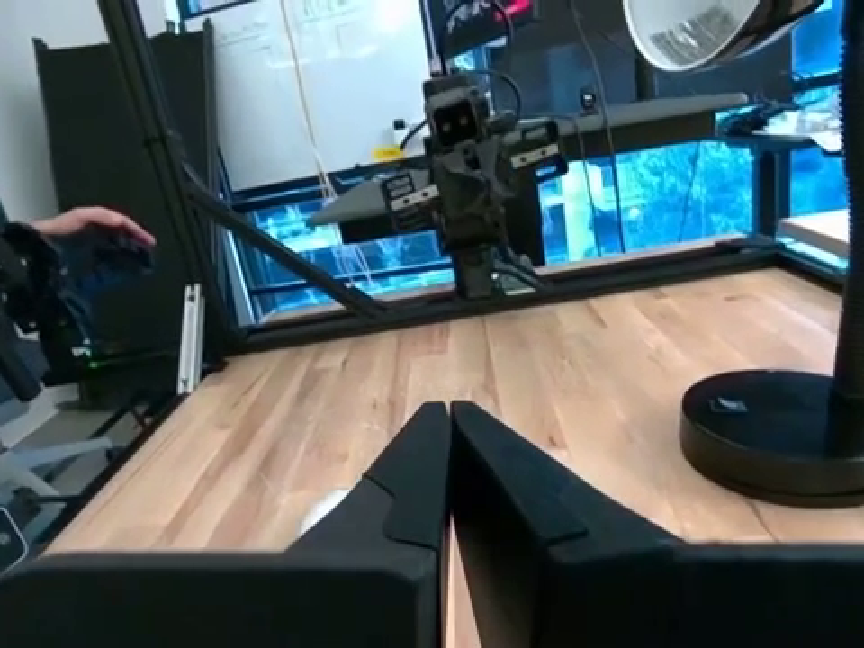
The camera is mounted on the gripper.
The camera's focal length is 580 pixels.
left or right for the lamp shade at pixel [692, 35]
right
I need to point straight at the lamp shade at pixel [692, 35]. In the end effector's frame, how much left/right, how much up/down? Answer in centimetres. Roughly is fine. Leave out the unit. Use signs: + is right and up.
(15, 9)
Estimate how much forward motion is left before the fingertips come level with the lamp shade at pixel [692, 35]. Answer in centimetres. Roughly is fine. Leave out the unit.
24
